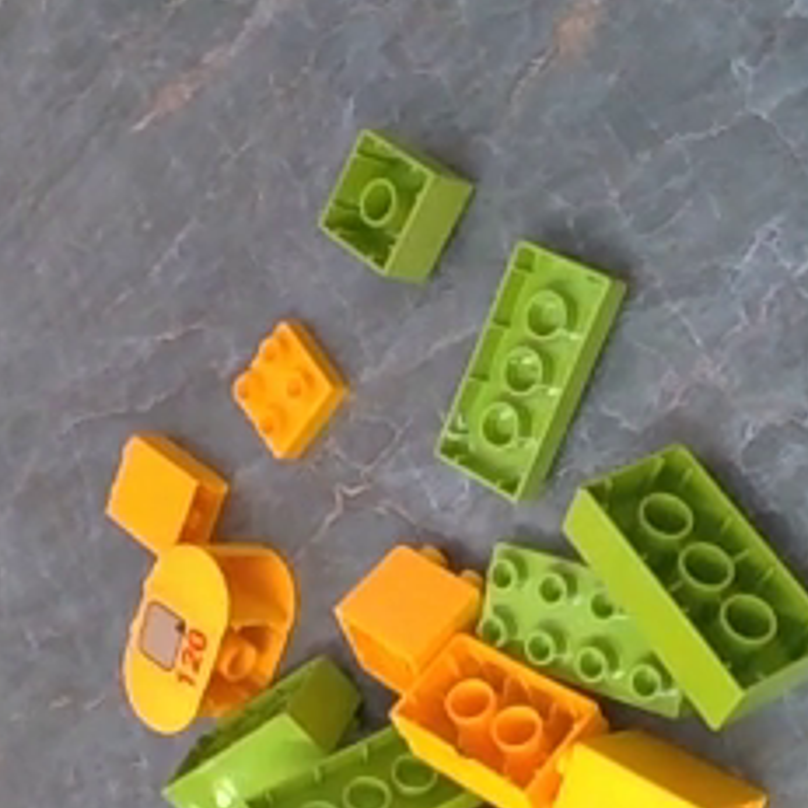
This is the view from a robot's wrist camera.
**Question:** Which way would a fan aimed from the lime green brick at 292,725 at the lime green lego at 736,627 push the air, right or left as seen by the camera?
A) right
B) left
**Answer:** A

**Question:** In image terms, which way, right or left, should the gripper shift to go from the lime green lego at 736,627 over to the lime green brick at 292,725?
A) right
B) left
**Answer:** B

